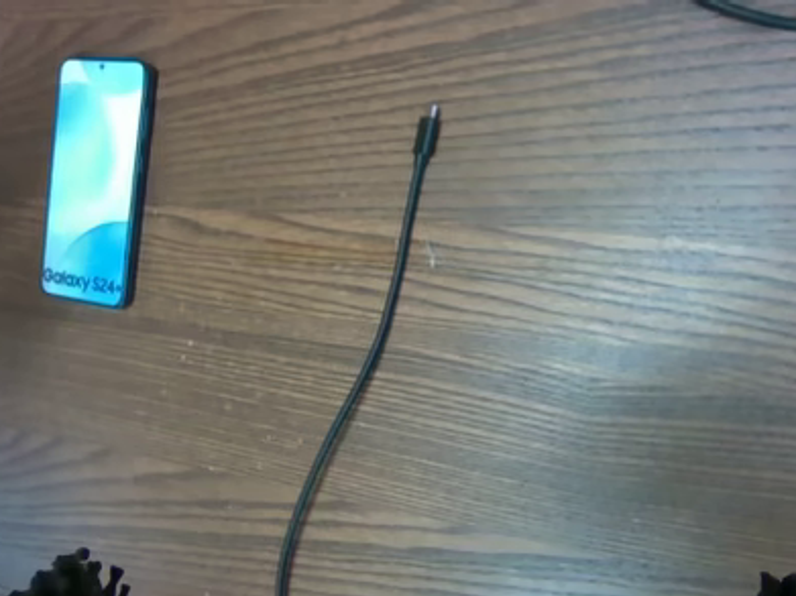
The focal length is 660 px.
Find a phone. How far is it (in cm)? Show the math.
Pixel: (106, 84)
Edge pixels: (85, 302), (109, 59)
Size in the image = √((109 − 85)² + (302 − 59)²) = 244 px
True size ≈ 15.7 cm
Distance = focal length × true size ÷ size in the image = 660 × 15.7 ÷ 244 = 42.5 cm
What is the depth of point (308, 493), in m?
0.39
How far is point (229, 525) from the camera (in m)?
0.41
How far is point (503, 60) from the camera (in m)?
0.34
